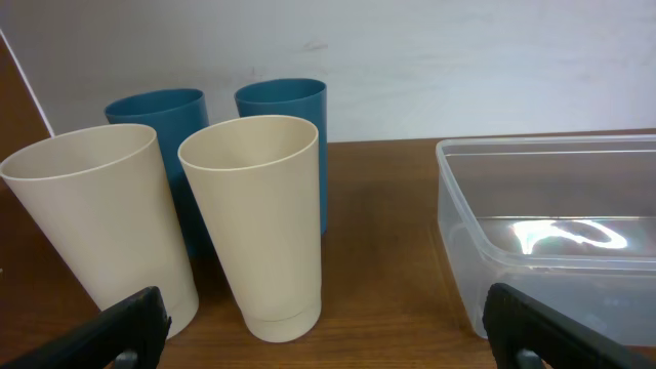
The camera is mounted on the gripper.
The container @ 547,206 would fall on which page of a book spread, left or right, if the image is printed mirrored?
left
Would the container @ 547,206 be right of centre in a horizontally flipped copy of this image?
no
